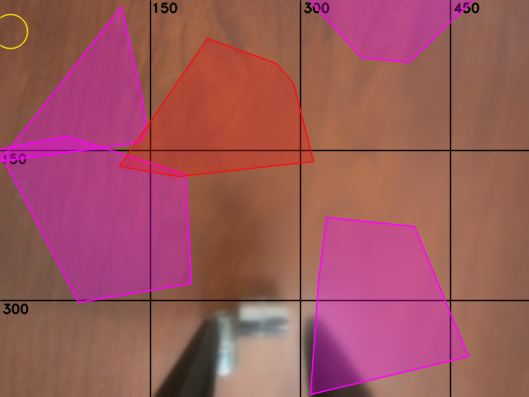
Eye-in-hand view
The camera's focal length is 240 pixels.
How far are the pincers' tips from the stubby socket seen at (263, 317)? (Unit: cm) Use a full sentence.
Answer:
The distance separating the stubby socket seen at (263, 317) from the fingertips is 1.9 centimetres.
